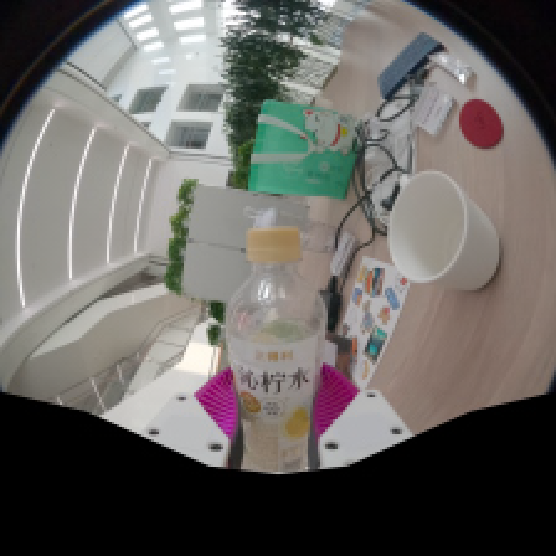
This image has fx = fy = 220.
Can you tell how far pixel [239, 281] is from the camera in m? I'd say 3.03 meters.
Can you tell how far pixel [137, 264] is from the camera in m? Roughly 7.52 meters from the viewpoint.
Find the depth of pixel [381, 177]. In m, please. 0.35 meters.
